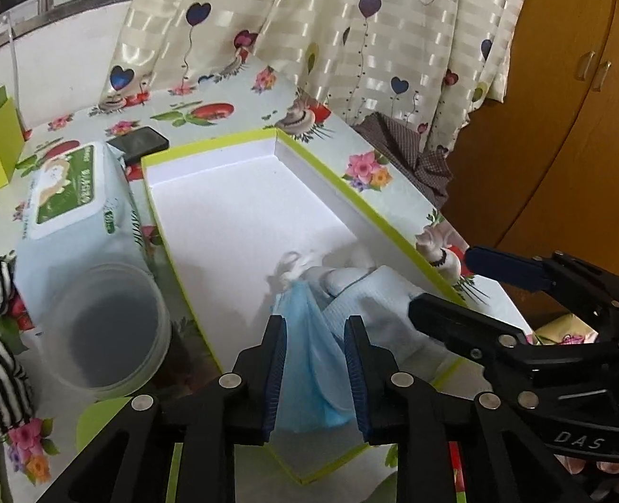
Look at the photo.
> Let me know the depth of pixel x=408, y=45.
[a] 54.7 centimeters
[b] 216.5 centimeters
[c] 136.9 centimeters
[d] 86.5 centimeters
[a]
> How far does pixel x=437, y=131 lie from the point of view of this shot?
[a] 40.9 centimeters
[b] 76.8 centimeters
[b]
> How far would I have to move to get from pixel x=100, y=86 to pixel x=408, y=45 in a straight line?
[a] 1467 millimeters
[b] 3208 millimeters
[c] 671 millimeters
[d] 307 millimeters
[c]
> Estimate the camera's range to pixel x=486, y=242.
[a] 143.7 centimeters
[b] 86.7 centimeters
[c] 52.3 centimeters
[b]
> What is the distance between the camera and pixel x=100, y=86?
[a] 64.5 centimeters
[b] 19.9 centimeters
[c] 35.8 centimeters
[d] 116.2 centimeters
[c]
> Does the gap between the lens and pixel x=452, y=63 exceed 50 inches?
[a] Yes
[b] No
[b]
